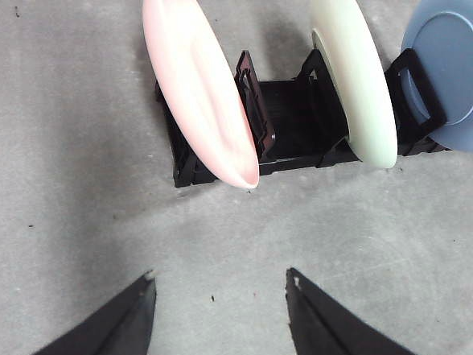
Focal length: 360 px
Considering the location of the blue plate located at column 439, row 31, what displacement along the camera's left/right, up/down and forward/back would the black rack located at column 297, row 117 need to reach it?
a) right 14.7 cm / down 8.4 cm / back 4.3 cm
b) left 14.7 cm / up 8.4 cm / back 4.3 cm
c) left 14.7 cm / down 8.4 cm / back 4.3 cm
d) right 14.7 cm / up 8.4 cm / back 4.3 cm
d

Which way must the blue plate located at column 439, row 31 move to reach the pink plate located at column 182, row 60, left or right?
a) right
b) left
b

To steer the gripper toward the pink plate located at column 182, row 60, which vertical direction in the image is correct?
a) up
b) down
a

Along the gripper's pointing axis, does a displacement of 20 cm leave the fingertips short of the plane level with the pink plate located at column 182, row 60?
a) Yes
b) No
b

